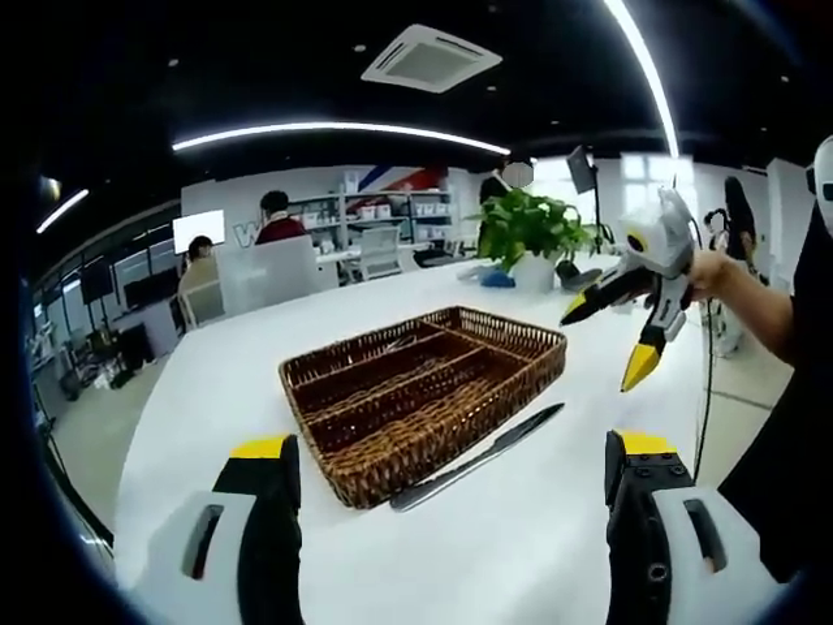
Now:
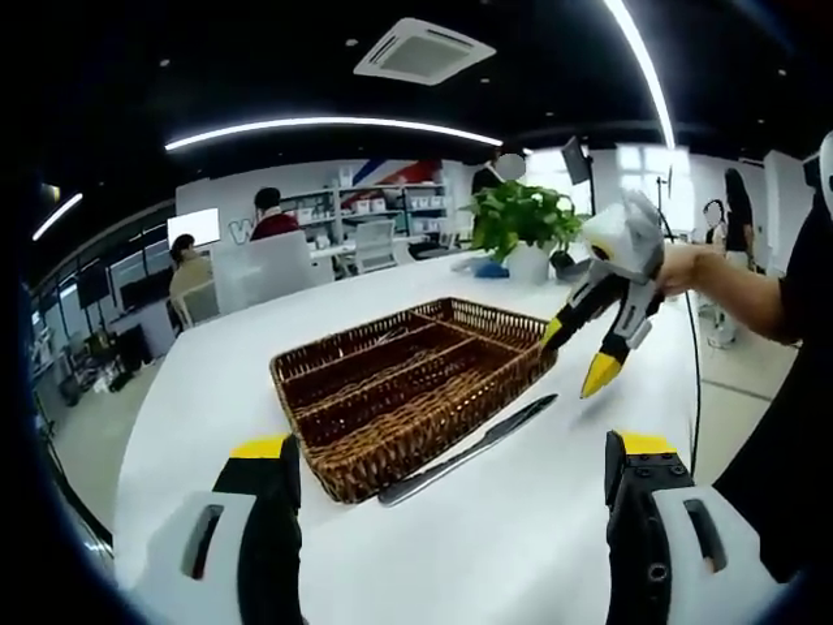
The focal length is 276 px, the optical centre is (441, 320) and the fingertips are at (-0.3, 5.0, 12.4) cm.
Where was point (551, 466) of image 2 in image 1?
[558, 473]
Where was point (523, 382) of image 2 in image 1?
[532, 391]
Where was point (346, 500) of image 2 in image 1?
[358, 505]
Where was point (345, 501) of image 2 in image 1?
[357, 507]
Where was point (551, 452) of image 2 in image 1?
[558, 460]
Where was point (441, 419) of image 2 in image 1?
[453, 426]
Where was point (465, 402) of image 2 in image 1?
[476, 410]
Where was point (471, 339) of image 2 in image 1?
[480, 348]
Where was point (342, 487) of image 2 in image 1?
[355, 493]
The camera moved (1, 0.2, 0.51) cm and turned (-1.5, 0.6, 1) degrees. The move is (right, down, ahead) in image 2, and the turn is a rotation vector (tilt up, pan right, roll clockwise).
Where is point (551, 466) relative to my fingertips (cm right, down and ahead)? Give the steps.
Same point in image 1: (558, 473)
Lens distortion: too large to triangulate
Depth: about 21.0 cm
Right of the camera: about 9.9 cm
Down from the camera: about 13.1 cm
From the fingertips = (right, down, depth) - fingertips = (9.9, 13.1, 21.0) - (-0.3, 5.0, 12.4) = (10.2, 8.1, 8.6) cm
Would closing now pinch that exact spot? no
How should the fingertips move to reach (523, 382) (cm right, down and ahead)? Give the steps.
Same point in image 1: (532, 391)
Lens distortion: small
Corrected for the turn = (532, 391) rotated by (1.5, -0.6, -1) degrees = (529, 382)
Parallax in x = 529 - 523 = 6 px, too small to triangulate
Depth: about 31.4 cm
Right of the camera: about 9.8 cm
Down from the camera: about 7.3 cm
From the fingertips = (right, down, depth) - fingertips = (9.8, 7.3, 31.4) - (-0.3, 5.0, 12.4) = (10.1, 2.3, 19.0) cm
Would closing now pinch that exact spot? no
